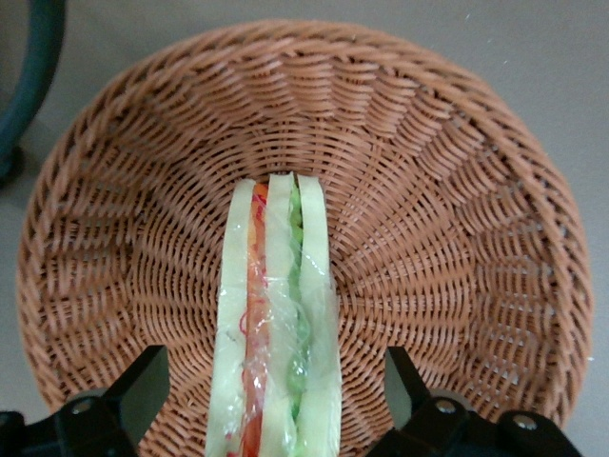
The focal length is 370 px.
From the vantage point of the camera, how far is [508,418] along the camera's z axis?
0.322 ft

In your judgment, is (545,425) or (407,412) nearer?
(545,425)

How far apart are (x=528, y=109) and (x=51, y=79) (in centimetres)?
29.2

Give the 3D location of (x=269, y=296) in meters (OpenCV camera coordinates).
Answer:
(-0.016, 0.027, 0.158)

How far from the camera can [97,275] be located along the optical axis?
8.80 inches

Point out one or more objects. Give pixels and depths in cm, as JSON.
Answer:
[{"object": "sandwich", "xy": [277, 325], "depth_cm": 15.2}, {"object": "reddish-brown wicker basket", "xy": [447, 219], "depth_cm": 21.3}]

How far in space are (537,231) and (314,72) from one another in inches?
5.13

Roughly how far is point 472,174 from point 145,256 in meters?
0.197

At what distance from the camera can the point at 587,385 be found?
240 mm

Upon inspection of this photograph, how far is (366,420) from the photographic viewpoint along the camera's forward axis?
0.789ft

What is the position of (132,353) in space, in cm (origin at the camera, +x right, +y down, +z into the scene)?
(-11.6, 8.0, 24.4)

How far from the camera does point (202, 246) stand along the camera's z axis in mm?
228

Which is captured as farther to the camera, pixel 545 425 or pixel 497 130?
pixel 497 130

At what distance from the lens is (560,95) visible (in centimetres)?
21.1

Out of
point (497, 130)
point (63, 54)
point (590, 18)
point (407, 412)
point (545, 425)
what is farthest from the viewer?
point (63, 54)

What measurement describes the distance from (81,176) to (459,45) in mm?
220

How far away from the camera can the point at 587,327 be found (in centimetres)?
17.3

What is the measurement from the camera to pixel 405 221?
0.698 feet
